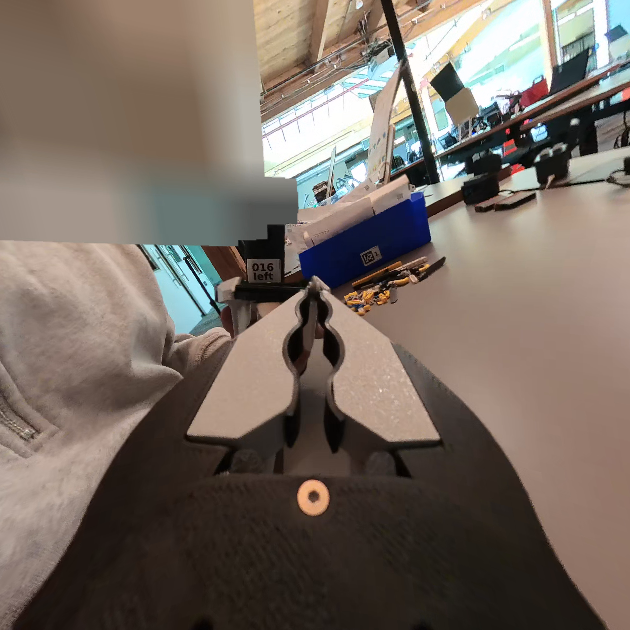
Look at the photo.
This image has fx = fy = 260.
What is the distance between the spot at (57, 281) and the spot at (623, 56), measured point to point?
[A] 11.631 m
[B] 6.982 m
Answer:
B
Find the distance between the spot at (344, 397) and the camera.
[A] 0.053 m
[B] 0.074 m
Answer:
B
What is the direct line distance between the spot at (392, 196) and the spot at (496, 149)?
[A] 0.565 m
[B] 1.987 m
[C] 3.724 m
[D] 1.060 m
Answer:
C
